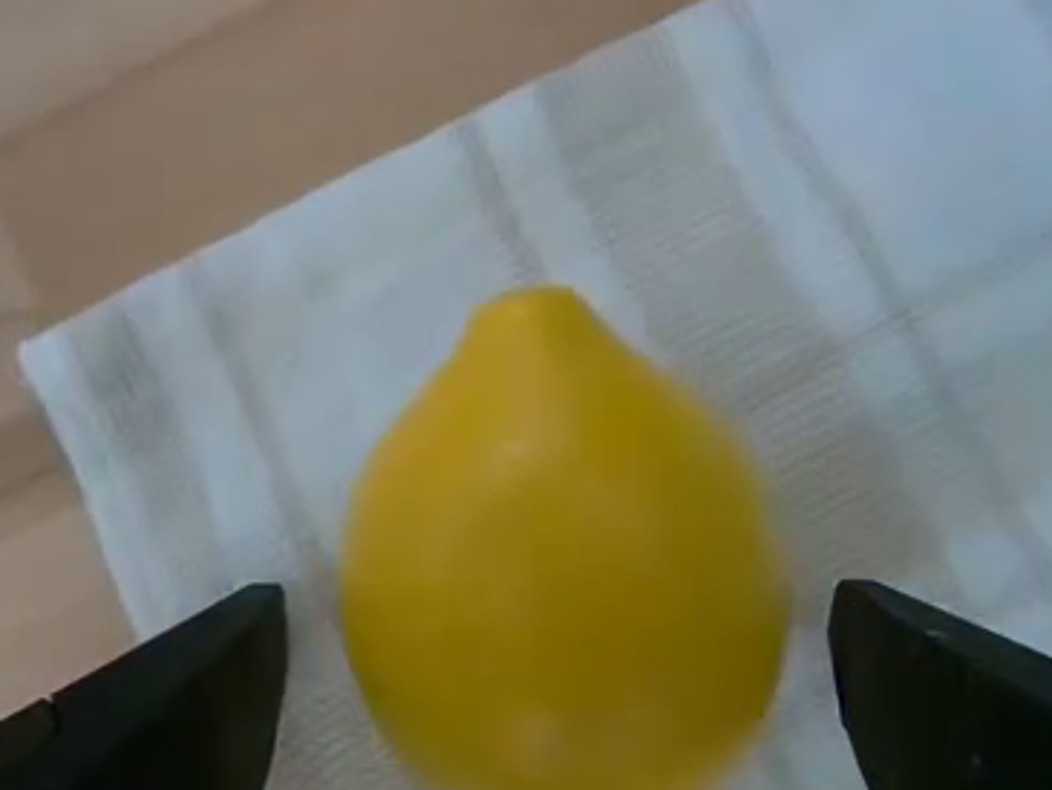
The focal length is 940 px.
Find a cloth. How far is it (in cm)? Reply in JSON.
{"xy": [854, 183], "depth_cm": 11.9}
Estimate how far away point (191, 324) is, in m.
0.114
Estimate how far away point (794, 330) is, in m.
0.118
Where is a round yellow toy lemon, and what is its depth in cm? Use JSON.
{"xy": [566, 595], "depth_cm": 7.6}
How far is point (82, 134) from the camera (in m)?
0.116
